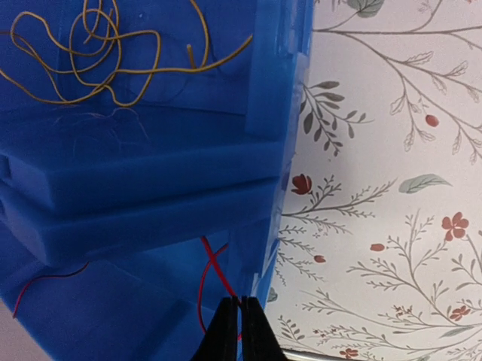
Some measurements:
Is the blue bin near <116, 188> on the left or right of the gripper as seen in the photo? The answer is left.
